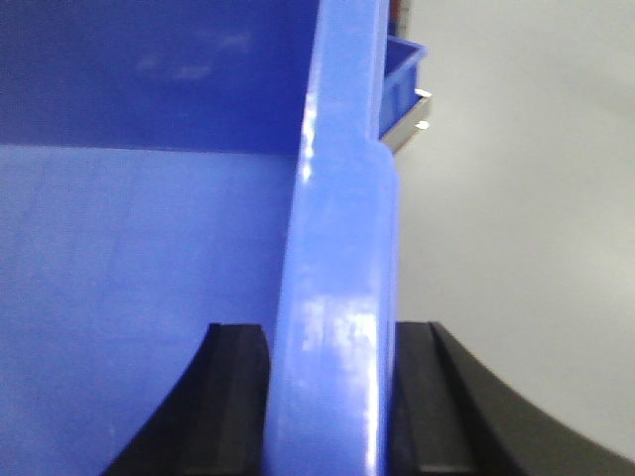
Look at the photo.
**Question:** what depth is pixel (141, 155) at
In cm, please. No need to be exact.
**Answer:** Approximately 32 centimeters

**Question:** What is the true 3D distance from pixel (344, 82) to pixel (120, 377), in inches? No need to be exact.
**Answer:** Approximately 8 inches

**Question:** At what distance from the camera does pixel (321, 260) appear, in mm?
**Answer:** Approximately 109 millimeters

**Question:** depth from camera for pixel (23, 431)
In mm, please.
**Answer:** Approximately 258 millimeters

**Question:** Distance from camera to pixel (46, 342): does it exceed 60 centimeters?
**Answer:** No

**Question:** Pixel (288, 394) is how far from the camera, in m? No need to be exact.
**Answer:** Approximately 0.09 meters

